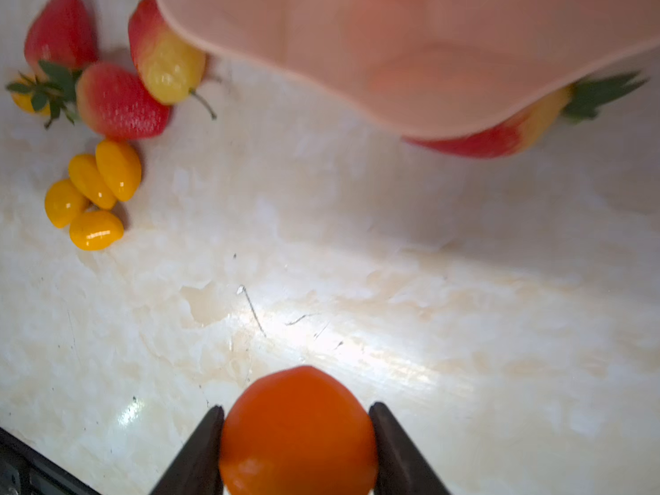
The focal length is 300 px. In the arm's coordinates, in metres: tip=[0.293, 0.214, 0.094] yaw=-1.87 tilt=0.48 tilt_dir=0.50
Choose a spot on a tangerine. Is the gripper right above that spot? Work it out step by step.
Tangerine: at (299, 448)
Spot straight below the gripper: (301, 424)
Offset right in the picture: about 0.007 m
Offset up in the picture: about 0.009 m (as if seen from straight overhead; perspective puts the point's pixel below the landing spot)
Picture right, in the arm's axes = (cos(yaw), sin(yaw)) = (cos(-1.87), sin(-1.87)) = (-0.295, -0.956)
Picture up, in the arm's axes = (-sin(yaw), cos(yaw)) = (0.956, -0.295)
Move = offset right * picture right + offset up * picture up = 0.007 * (-0.295, -0.956) + 0.009 * (0.956, -0.295) = (0.007, -0.009) m
New position = tip + move = (0.293, 0.214) + (0.007, -0.009) = (0.300, 0.205) m
Length of the move = sqrt(0.007^2 + (-0.009)^2) = 0.011 m
Lined up (within 0.02 m)? 0.011 < 0.02, so yes
